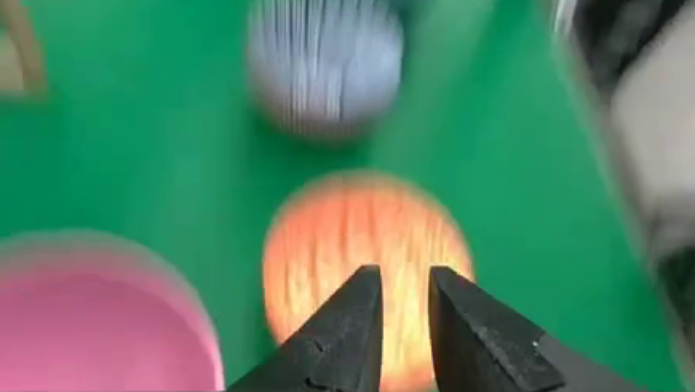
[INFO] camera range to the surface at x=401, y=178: 39.4 centimeters
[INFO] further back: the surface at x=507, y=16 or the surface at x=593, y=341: the surface at x=507, y=16
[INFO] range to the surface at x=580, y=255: 39.0 centimeters
